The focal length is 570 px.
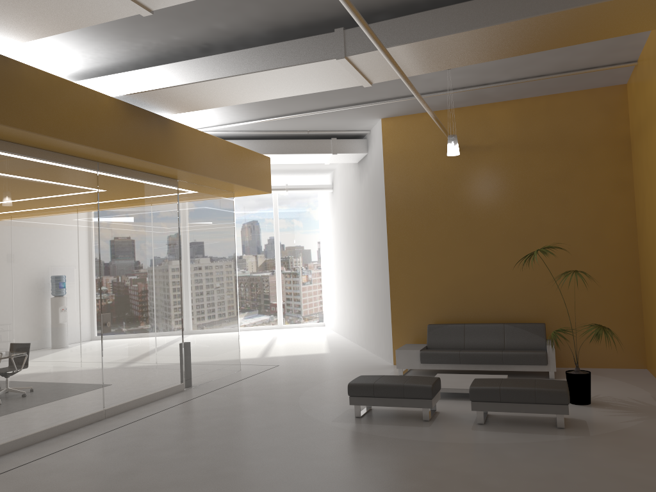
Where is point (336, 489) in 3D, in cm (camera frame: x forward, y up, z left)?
(451, -193, -6)

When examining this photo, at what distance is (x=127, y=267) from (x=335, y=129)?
5.09 meters

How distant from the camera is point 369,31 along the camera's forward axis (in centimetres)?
487

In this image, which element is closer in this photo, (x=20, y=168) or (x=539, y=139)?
(x=20, y=168)

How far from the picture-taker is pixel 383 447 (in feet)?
18.1

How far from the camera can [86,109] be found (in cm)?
654

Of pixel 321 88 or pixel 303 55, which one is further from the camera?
pixel 321 88

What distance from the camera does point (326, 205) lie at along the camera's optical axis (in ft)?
55.8

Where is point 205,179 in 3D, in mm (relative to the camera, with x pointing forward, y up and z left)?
(8990, 1059, 1941)

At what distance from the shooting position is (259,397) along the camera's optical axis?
316 inches

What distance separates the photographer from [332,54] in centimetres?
612

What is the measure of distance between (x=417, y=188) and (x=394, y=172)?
1.67 feet

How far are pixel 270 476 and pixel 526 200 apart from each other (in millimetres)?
6613

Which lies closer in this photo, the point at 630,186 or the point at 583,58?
the point at 583,58

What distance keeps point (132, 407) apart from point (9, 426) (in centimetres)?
189

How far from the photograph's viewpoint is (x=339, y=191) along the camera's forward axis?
14866 mm

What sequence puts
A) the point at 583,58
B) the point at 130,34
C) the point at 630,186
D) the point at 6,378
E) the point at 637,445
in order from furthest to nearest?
the point at 630,186 → the point at 583,58 → the point at 130,34 → the point at 6,378 → the point at 637,445

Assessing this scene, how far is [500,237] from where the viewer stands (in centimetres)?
965

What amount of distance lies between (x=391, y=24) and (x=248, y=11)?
150 cm

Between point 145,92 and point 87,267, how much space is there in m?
2.29

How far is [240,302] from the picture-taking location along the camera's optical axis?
17828mm

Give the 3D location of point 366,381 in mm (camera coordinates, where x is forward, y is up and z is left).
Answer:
(6714, -1601, -458)

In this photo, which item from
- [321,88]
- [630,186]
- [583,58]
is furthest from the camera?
[630,186]
